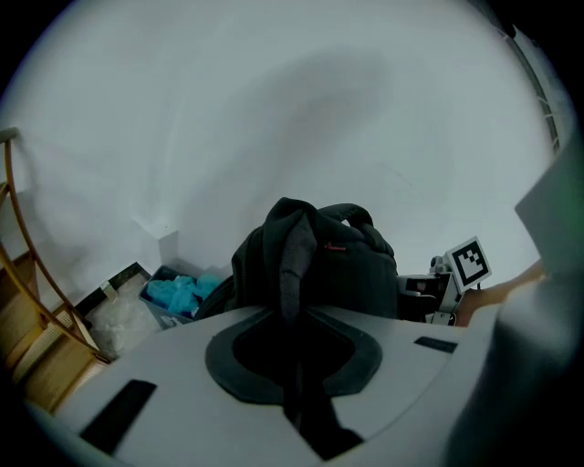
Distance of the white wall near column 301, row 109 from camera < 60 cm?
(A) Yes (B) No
(A) Yes

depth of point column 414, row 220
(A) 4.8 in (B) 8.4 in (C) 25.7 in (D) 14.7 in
(D) 14.7 in

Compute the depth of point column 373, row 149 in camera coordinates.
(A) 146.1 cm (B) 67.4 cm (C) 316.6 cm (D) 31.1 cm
(D) 31.1 cm

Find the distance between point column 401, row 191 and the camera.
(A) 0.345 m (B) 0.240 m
(A) 0.345 m

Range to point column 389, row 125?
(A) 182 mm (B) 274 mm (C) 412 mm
(B) 274 mm

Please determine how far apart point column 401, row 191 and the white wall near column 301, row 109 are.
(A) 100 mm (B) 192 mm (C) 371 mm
(C) 371 mm

